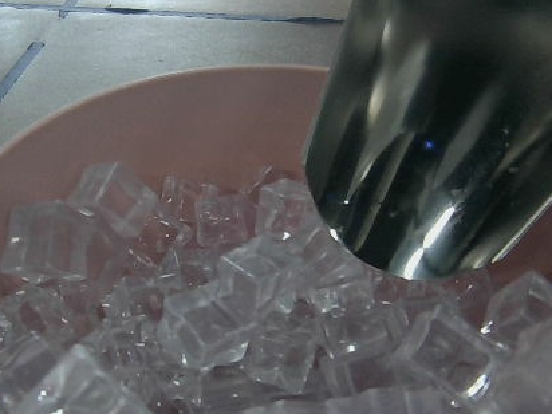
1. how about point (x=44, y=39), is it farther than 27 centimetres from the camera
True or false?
true
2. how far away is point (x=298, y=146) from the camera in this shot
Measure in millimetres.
272 millimetres
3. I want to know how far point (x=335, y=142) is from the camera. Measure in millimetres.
177 millimetres
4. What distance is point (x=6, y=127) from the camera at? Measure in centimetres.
39.5 centimetres
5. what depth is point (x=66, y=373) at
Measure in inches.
5.3 inches
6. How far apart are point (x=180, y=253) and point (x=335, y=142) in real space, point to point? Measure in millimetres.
89 millimetres
